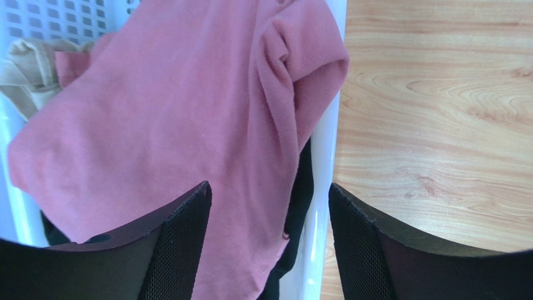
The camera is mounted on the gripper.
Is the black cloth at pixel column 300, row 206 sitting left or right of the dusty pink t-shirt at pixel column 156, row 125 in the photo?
right
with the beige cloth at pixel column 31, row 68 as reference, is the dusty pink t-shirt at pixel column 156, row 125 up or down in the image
down
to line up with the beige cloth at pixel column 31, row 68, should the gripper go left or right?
left
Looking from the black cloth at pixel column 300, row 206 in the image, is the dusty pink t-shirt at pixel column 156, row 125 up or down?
up
